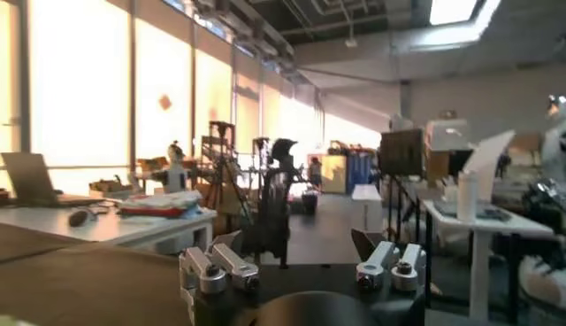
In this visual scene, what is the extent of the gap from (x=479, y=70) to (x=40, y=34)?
7.951 m

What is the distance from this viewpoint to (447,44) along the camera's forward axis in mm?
5509

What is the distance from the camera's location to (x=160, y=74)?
4523mm

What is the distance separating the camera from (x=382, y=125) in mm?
7145

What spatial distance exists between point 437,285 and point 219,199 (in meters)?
2.185

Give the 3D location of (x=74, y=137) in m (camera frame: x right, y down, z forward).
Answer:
(-2.521, -0.364, 3.475)

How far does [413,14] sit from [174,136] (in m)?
4.709

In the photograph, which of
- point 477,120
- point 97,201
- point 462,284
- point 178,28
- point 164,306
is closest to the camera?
point 164,306

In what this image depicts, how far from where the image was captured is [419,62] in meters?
6.314

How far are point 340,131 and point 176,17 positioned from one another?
173.98 inches

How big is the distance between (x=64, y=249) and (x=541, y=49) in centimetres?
770.7

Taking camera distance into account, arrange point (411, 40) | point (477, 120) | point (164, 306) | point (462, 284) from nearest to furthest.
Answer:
point (164, 306) → point (462, 284) → point (411, 40) → point (477, 120)

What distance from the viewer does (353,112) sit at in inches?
287.55

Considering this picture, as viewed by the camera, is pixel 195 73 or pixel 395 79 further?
pixel 395 79

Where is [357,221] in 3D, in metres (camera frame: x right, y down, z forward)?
(0.288, 0.207, 1.142)

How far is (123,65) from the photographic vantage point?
13.018 ft

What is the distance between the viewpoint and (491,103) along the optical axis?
652.3 cm

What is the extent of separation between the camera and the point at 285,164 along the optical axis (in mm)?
2090

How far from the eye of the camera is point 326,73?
7186 mm

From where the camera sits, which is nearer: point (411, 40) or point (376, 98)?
point (411, 40)

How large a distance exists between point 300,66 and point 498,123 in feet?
15.279

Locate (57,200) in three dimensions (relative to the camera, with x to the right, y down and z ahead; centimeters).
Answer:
(-106.8, 15.3, 136.2)
